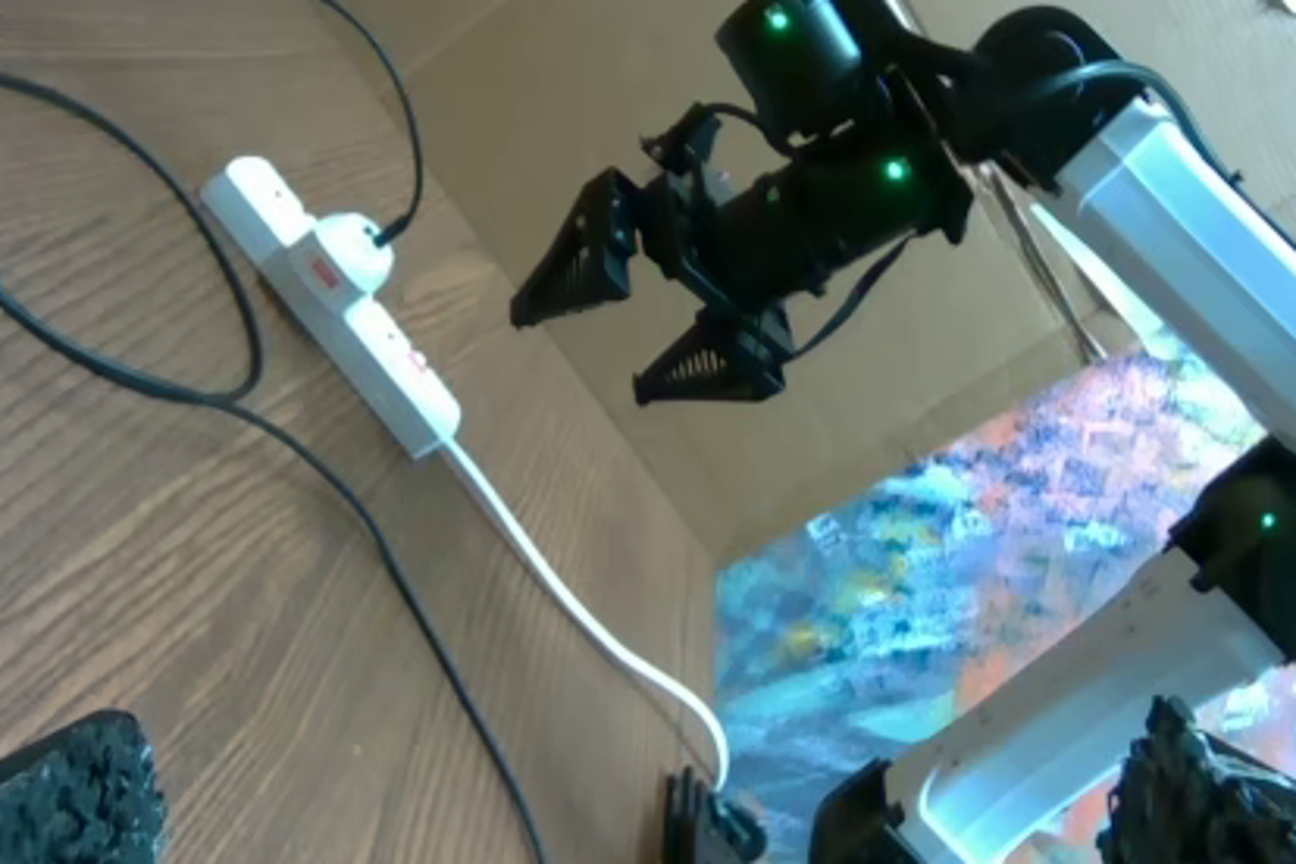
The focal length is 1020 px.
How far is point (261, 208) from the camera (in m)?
0.582
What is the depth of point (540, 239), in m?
0.999
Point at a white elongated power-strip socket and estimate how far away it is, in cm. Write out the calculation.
Location: (317, 255)
Edges: (241, 158), (459, 420)
Size in the image = √((459 - 241)² + (420 - 158)²) = 341 px
Actual size ≈ 20.3 cm
Depth = focal length × actual size / size in the image = 1020 × 20.3 / 341 = 60.7 cm
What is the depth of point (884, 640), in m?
1.148
